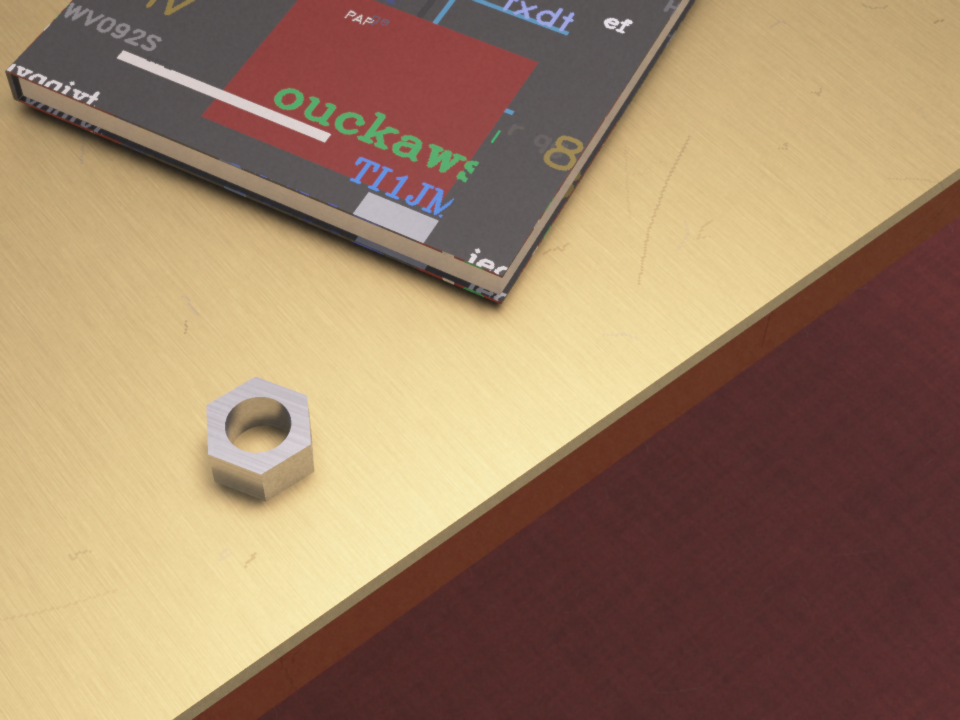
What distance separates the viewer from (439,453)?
0.439 meters

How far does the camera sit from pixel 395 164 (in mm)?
475

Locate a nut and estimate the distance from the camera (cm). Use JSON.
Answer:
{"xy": [249, 414], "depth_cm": 43.8}

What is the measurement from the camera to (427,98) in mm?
489

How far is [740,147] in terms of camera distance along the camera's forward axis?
501mm

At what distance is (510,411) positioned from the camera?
0.447 metres

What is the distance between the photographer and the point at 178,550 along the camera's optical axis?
1.385 feet

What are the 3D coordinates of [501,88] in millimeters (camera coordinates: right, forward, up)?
(6, 492, 79)

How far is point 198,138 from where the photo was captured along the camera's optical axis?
0.480 meters

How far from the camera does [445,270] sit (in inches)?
18.41

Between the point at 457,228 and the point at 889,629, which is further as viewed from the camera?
the point at 889,629

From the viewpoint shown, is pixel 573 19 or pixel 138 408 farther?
pixel 573 19

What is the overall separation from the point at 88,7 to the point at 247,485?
0.171 meters

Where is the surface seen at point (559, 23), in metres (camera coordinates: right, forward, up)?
(0.024, 0.507, 0.101)

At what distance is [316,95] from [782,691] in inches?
27.44

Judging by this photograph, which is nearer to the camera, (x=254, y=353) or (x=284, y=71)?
(x=254, y=353)

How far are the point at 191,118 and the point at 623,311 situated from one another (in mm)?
135
